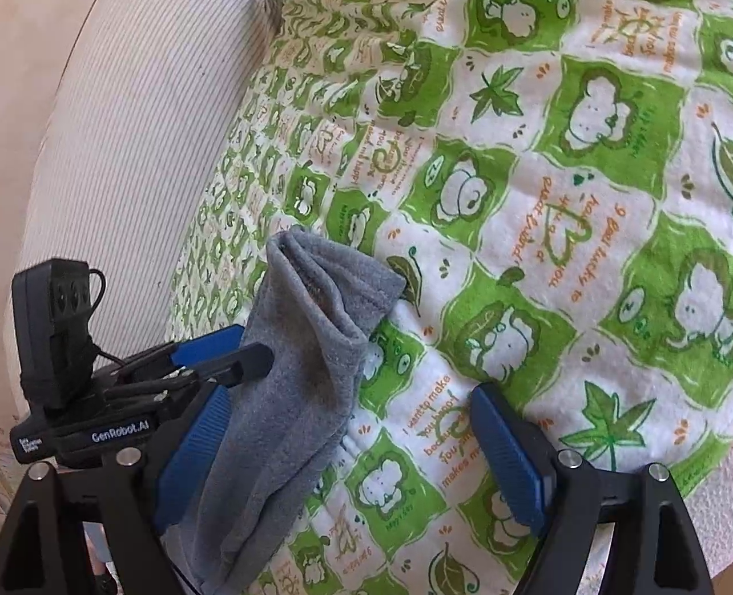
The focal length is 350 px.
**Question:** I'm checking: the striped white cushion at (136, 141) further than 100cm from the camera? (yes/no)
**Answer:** No

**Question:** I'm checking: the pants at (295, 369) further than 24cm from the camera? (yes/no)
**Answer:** No

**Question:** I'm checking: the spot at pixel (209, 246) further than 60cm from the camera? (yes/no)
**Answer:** No

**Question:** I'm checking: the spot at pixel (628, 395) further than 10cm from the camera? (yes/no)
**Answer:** No

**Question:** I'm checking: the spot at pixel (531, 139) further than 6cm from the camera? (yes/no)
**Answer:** Yes

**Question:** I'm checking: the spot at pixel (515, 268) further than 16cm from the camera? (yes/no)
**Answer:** No

